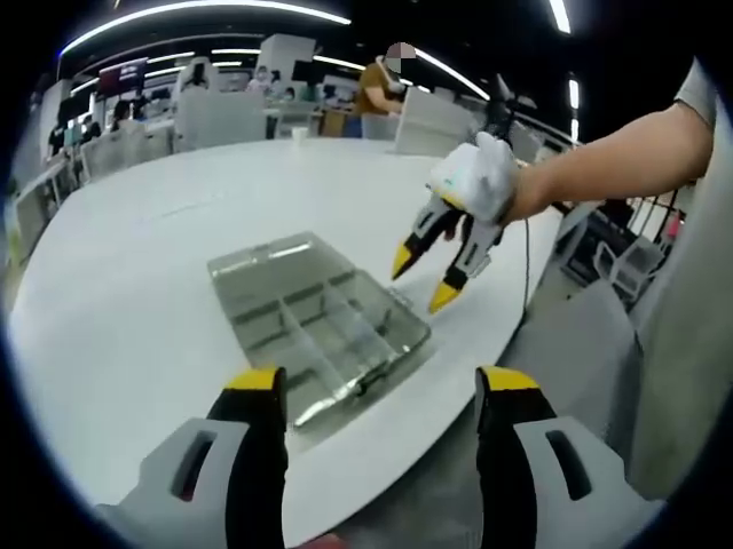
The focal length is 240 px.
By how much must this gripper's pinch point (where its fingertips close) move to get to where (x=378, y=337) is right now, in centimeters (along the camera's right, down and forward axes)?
(0.4, 1.4, 8.9)

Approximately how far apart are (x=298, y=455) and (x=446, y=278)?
23.5 centimetres

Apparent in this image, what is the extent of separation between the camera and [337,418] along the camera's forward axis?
0.190 metres

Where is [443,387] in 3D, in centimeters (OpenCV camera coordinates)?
(7.3, 13.3, 23.7)

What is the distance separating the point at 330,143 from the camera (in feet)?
3.485

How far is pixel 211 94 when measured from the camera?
0.766 m

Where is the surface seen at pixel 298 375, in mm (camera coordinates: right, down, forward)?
(-78, 107, 213)

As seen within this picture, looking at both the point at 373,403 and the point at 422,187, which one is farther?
the point at 422,187

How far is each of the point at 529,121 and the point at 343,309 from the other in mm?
5837

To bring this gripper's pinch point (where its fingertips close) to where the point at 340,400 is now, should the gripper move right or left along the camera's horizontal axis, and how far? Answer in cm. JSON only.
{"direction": "left", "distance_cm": 2.8}

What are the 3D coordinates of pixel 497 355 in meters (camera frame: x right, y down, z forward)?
(0.163, 0.120, 0.286)

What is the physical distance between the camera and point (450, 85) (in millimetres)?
4031

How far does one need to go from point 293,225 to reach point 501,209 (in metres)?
0.343

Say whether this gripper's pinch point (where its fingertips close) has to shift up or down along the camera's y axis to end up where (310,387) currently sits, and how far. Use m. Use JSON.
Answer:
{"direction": "down", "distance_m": 0.065}

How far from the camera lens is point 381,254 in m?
0.407

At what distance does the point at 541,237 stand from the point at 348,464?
2.867 feet

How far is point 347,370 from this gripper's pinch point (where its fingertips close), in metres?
0.125

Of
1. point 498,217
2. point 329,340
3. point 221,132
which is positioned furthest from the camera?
point 221,132

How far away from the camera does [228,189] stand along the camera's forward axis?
1.602 ft

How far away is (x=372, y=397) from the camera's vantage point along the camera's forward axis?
0.215m

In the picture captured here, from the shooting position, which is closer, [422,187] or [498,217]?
[498,217]

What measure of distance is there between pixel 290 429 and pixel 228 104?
141.0 centimetres

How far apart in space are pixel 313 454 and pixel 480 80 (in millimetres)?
5827

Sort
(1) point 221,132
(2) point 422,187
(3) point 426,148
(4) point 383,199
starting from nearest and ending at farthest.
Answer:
(4) point 383,199 < (2) point 422,187 < (1) point 221,132 < (3) point 426,148

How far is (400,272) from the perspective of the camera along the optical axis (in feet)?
1.025

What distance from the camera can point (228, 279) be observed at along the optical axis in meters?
0.259

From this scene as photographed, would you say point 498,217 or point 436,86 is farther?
point 436,86
